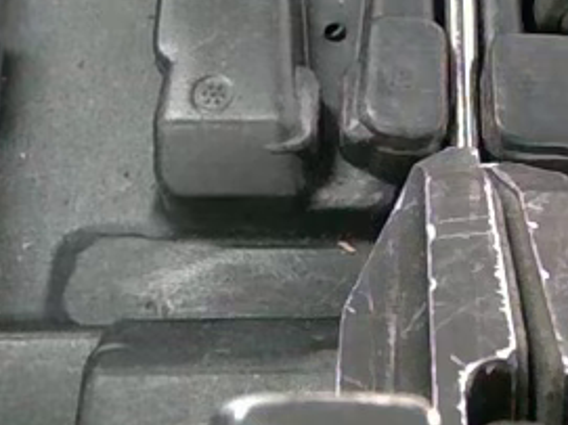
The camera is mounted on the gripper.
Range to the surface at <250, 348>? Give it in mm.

102 mm or so.

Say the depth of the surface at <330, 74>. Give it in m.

That's 0.12 m.

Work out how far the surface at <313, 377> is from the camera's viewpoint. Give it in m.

0.10 m or so.

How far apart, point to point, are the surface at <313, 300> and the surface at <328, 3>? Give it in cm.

approx 5 cm

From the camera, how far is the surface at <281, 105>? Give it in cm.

The surface at <281, 105> sits about 11 cm away.

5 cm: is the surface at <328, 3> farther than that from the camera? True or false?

True

